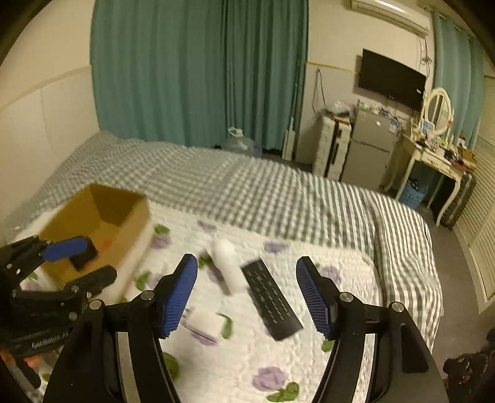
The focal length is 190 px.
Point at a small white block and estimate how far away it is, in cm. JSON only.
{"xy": [204, 322], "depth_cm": 24.4}
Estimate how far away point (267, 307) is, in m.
0.26
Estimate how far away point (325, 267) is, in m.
0.31
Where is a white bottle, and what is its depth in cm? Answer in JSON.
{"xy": [229, 265], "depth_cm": 29.8}
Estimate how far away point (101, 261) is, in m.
0.19
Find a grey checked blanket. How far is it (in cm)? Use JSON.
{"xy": [263, 188], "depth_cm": 44.8}
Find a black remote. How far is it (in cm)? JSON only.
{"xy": [271, 299], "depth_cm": 26.8}
